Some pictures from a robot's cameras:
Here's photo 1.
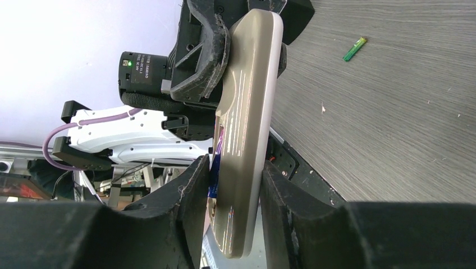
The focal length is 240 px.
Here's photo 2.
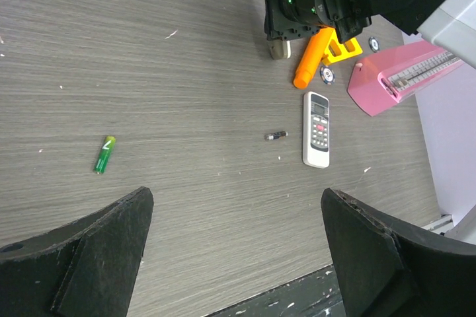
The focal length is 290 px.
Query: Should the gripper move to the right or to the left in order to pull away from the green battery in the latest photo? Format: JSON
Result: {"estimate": "right"}
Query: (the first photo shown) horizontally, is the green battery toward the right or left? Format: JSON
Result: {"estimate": "right"}
